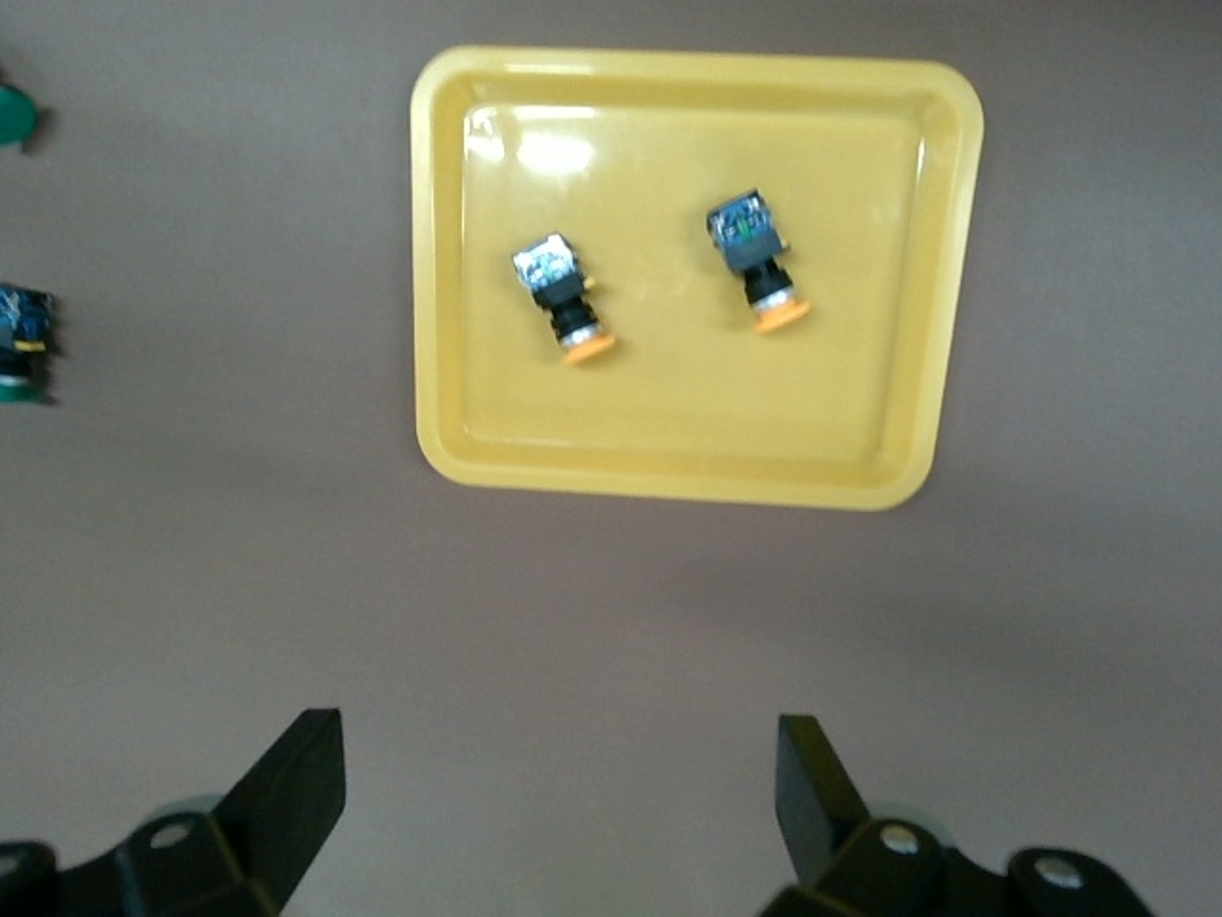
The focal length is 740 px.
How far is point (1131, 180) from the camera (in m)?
0.448
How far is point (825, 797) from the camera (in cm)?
11.6
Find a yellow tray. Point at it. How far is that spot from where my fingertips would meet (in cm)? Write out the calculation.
Where the fingertips would meet: at (567, 730), depth ~ 16.4 cm
Yellow tray: at (604, 148), depth ~ 46.4 cm
Forward = object depth - fingertip depth = 46.4 - 16.4 = 30.0 cm
Right of the fingertips ~ 0.4 cm
Down from the fingertips ~ -25.7 cm
Distance = sqrt(forward**2 + right**2 + down**2) = sqrt(30.0**2 + 0.4**2 + (-25.7)**2) = 39.5 cm
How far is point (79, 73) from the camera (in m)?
0.470
